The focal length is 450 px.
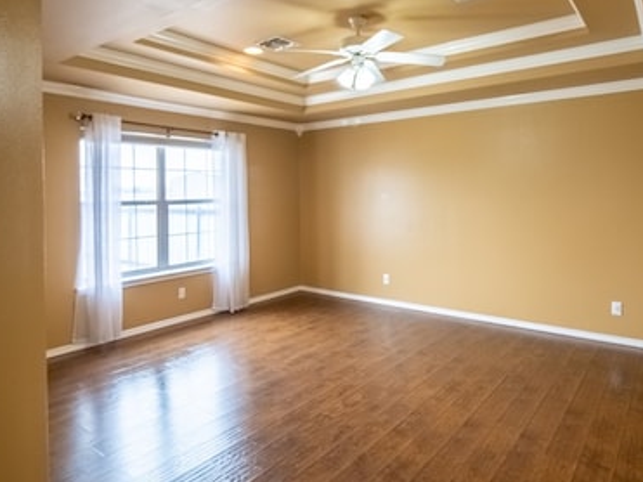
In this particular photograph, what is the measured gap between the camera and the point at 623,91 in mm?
3841

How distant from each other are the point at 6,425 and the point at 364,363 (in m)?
2.83

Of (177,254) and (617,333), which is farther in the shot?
(177,254)

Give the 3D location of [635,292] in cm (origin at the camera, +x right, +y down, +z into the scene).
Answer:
(282, 44, 398)

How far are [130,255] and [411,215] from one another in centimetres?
316

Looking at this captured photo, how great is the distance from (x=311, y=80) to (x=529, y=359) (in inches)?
139

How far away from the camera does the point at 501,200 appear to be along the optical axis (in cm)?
467

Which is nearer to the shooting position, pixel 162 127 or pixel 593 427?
pixel 593 427

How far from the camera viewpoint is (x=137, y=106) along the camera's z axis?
4.61m

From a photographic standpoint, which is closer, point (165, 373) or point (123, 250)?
point (165, 373)

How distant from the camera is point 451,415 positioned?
303cm

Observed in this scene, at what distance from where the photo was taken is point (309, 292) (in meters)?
6.62

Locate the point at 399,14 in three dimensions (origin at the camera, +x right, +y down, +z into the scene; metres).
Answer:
(0.56, -1.62, 3.05)

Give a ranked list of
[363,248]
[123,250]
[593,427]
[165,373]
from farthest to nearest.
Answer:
1. [363,248]
2. [123,250]
3. [165,373]
4. [593,427]

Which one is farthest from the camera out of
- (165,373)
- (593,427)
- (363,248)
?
(363,248)

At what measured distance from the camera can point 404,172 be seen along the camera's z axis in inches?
214

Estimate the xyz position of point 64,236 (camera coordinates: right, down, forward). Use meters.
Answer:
(-2.32, -0.06, 4.24)

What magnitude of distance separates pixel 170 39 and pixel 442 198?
3253mm

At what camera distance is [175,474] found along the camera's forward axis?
2.51 meters

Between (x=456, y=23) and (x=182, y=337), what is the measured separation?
388cm

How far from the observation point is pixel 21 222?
1.54 meters

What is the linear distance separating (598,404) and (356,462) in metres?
1.76

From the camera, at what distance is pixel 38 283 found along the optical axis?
1.65 m
